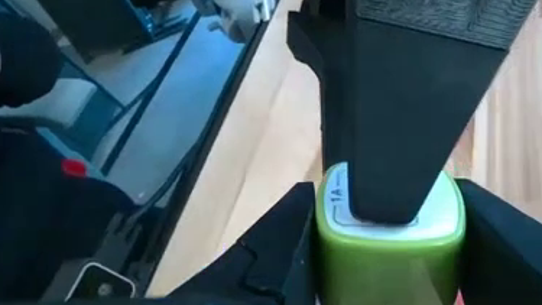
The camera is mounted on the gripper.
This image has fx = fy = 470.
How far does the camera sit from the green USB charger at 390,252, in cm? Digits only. 8.2
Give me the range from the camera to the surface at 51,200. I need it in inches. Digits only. 28.4
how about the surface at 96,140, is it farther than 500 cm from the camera no
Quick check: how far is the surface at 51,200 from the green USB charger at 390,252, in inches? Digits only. 28.3
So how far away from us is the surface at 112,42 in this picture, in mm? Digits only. 2929
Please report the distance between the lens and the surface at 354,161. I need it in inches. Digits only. 3.3
